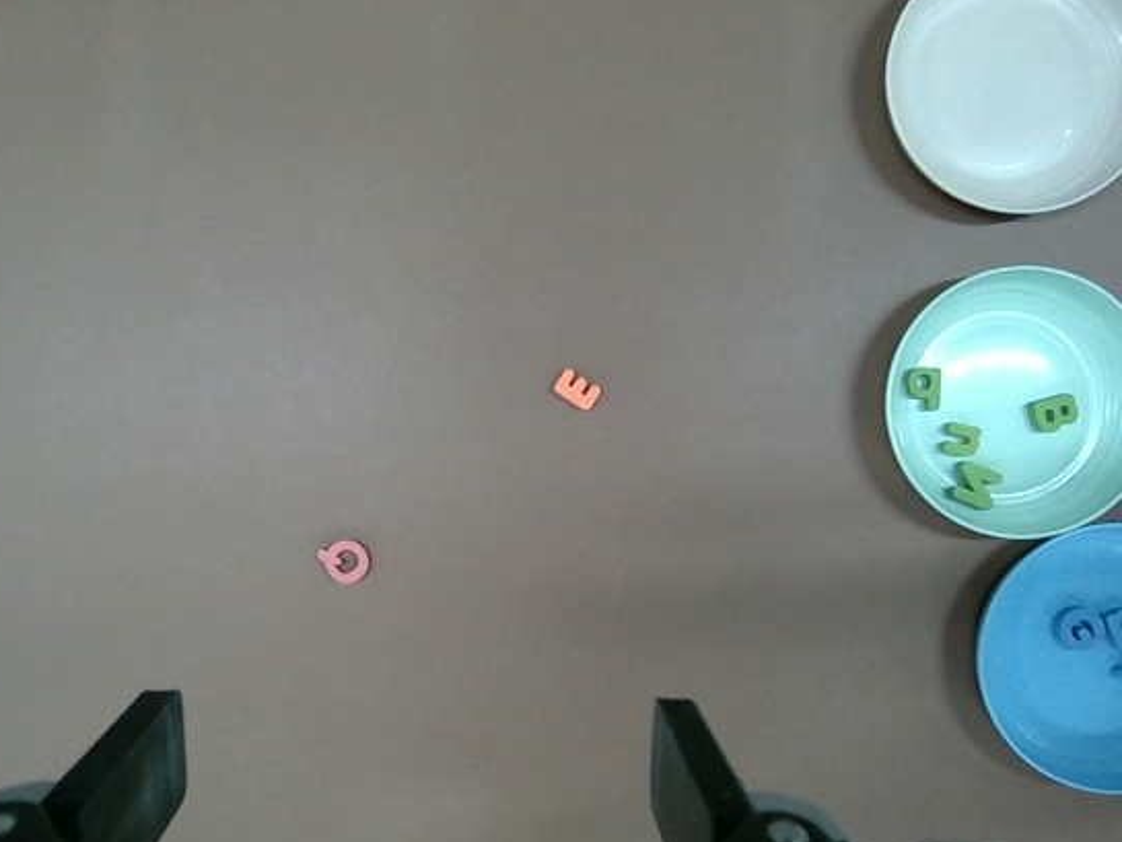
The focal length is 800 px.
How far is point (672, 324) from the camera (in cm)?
60.2
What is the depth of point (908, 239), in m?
0.597
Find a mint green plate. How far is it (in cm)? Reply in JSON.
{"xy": [1013, 338], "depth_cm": 59.2}
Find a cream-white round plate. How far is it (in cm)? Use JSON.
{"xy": [1005, 50], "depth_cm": 59.0}
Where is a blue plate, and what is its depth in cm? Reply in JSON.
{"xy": [1050, 626], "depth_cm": 59.0}
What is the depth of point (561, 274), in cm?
60.3
